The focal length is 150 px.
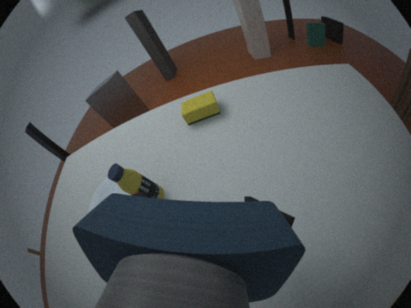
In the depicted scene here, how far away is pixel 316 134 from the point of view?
9.75 inches

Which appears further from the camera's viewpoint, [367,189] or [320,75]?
[320,75]

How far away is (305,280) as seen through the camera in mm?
132

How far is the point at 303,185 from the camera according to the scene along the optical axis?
0.702 feet

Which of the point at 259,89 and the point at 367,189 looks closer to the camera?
the point at 367,189

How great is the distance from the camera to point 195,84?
1761mm

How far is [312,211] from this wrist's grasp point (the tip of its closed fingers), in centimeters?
20.0

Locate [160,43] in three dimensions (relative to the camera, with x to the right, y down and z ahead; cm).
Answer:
(-68.7, -169.5, 179.9)

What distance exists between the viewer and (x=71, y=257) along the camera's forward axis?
29.8 centimetres

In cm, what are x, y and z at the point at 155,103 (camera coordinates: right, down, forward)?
(-67.7, -69.4, 187.9)

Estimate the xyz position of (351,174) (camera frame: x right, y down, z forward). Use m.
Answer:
(0.268, 0.038, 0.180)

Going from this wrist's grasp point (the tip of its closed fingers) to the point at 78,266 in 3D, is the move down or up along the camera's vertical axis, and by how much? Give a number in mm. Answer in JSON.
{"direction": "down", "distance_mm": 344}

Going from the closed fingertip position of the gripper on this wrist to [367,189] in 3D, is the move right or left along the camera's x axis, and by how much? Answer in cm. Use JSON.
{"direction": "right", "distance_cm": 30.4}

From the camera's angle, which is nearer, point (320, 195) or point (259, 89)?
point (320, 195)

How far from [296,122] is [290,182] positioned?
0.455 feet

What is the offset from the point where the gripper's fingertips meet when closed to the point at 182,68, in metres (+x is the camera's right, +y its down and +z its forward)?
(-0.388, -1.481, 2.109)

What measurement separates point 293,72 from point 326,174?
13.31 inches

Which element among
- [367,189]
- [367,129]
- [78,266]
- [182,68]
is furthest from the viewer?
[182,68]

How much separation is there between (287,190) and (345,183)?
0.119m

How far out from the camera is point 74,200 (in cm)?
44.5

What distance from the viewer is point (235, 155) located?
0.967ft

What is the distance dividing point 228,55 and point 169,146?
223.0 cm

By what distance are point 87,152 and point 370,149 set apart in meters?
1.037

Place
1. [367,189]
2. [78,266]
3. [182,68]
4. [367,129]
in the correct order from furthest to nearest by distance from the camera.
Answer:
[182,68] → [78,266] → [367,129] → [367,189]

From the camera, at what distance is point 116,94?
1293 mm

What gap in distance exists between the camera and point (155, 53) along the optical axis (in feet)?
5.651

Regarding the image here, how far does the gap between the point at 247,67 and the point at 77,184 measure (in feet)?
6.416
